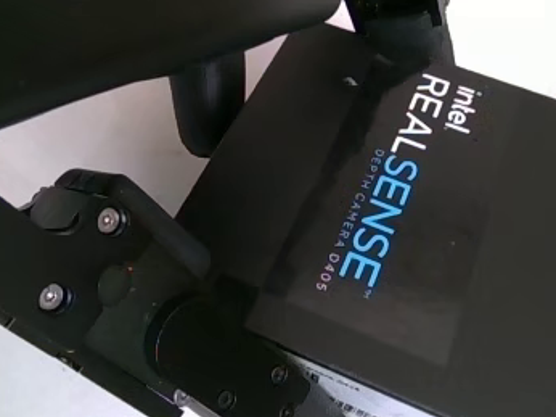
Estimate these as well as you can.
What's the depth of point column 479, row 44 in this frame, in cm? Leave out the unit.
Answer: 23.2
How far is it from point column 155, row 115 over to point column 29, row 358, in cm? Leave out the unit.
Answer: 8.7
Find the distance between point column 155, row 115 and the camera. (in cm) Leave out the unit.
Answer: 21.9
How far back from the lens is point column 65, row 155, in cm? Leave out the unit.
Answer: 21.4
How far away does point column 508, row 7 sit from the point where this was shot, in cm? Leave out the unit.
Answer: 23.7
Which of point column 542, row 7 and point column 29, row 358 is at the front, depth-wise?
Answer: point column 29, row 358
